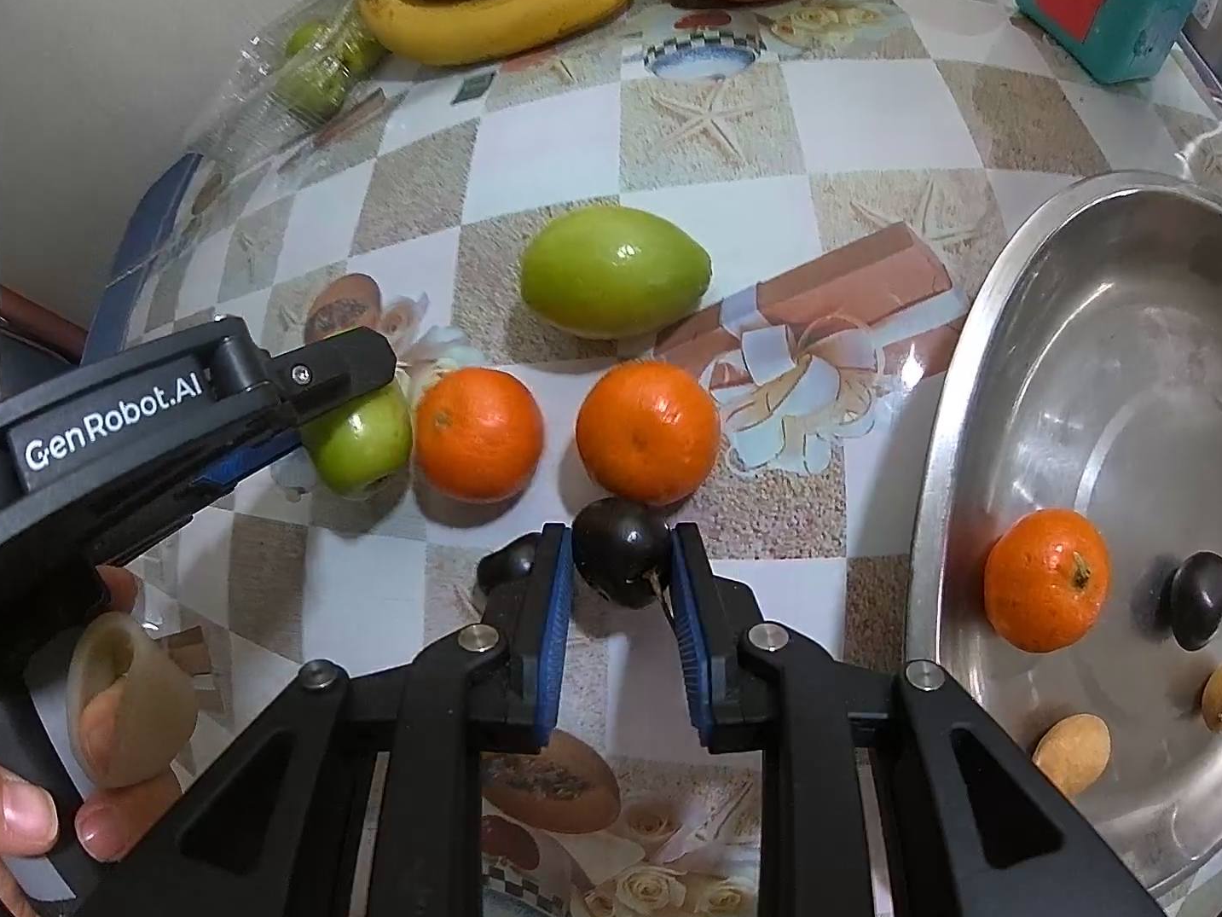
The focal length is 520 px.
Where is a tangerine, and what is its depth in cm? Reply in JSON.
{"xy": [647, 432], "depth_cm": 12.2}
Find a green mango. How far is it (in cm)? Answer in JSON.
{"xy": [599, 270], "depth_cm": 13.5}
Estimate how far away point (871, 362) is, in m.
0.137
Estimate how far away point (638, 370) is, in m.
0.128
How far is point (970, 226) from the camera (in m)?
0.134
